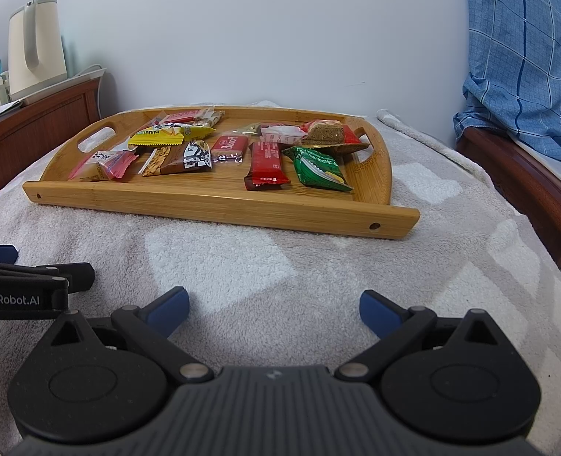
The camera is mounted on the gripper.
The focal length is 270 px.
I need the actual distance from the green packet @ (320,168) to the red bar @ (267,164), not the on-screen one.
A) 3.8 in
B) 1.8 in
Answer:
B
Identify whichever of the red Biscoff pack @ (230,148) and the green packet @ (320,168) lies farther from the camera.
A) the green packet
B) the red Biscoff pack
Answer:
B
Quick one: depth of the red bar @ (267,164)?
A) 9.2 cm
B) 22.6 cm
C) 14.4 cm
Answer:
B
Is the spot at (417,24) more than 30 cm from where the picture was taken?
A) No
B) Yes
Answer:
B
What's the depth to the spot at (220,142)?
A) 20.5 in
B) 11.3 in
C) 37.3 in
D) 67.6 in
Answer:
B
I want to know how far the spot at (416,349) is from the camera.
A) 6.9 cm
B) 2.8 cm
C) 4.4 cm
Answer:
A
